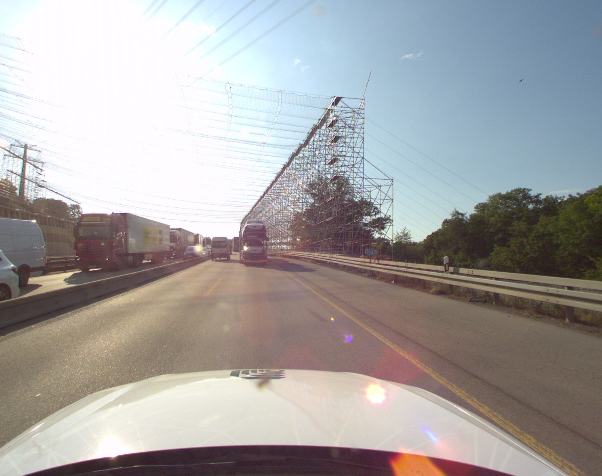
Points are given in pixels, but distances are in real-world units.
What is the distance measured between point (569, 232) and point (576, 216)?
12.7ft

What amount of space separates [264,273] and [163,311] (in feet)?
38.4

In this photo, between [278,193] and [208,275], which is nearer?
[208,275]

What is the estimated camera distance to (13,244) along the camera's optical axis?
1133cm

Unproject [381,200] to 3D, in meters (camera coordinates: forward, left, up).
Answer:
(37.24, -8.23, 3.91)

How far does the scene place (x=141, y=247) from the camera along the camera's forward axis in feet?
82.5

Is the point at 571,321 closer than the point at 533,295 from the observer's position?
Yes

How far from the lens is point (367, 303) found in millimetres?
9496

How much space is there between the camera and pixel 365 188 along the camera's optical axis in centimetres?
3393

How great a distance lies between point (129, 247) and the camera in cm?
2232

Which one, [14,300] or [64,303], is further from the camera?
[64,303]

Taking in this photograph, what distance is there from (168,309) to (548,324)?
8082 mm

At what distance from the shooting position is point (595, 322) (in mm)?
6809

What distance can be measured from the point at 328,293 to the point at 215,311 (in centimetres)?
469

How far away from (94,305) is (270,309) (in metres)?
4.90

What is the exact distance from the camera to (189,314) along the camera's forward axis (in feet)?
24.4

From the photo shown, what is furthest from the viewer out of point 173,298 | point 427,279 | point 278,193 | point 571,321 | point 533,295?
point 278,193

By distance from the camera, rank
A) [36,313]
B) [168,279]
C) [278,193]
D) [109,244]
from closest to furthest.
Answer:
[36,313] < [168,279] < [109,244] < [278,193]

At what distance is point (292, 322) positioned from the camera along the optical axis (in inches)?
275

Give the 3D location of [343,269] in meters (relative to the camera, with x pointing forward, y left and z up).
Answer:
(22.72, -2.63, -2.06)

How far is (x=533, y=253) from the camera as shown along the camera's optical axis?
53.3 metres

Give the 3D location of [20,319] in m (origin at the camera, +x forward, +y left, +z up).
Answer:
(6.09, 5.81, -1.65)

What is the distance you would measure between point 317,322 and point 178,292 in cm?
614
